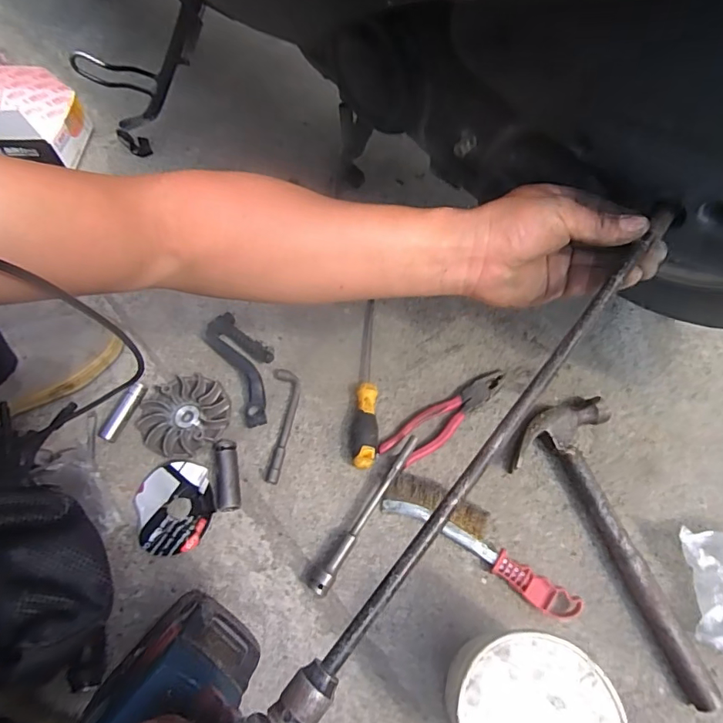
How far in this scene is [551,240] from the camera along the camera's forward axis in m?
0.34

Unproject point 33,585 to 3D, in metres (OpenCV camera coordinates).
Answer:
(-0.254, 0.174, 0.384)

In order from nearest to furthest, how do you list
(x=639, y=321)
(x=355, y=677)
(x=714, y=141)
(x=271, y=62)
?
(x=714, y=141)
(x=355, y=677)
(x=639, y=321)
(x=271, y=62)

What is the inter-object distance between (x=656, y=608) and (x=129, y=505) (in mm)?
571

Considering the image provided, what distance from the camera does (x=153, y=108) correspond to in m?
0.73

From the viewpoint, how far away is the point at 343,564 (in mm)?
540

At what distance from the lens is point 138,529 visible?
55.5cm

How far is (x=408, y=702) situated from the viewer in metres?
0.48

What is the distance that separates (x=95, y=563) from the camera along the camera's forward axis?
1.378 feet

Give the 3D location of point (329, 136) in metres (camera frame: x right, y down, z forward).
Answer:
(-0.053, -0.372, 0.819)

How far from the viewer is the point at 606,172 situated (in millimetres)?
362

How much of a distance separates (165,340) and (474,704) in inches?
20.78

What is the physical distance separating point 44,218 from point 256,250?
12.5 centimetres

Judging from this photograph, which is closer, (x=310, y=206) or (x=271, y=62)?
(x=310, y=206)

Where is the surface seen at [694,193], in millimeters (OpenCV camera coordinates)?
(222, -112, 331)

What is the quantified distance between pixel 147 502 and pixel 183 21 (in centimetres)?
63.2

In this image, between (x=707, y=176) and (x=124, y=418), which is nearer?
(x=707, y=176)

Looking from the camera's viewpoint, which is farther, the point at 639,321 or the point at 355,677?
the point at 639,321

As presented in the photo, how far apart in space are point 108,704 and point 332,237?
1.178 feet

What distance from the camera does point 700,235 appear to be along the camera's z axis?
34.8 centimetres

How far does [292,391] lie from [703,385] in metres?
0.53

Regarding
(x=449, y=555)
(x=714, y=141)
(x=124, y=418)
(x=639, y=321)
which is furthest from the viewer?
(x=639, y=321)

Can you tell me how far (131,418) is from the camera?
0.61m
